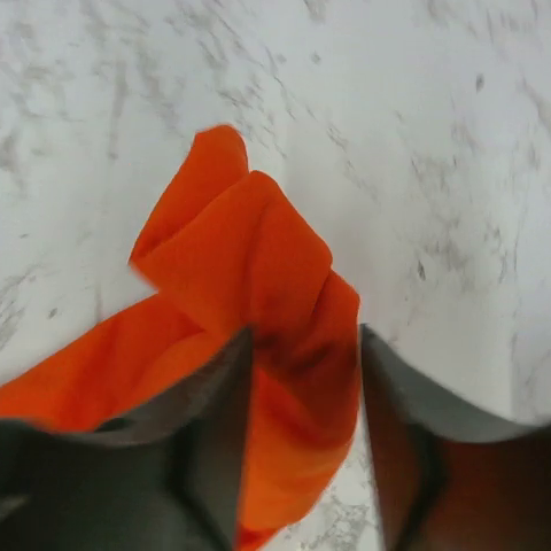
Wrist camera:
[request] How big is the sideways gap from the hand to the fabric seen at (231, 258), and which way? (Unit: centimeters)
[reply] 2.7 cm to the left.
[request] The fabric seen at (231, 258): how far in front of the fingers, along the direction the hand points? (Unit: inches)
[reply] That'd be 1.1 in.
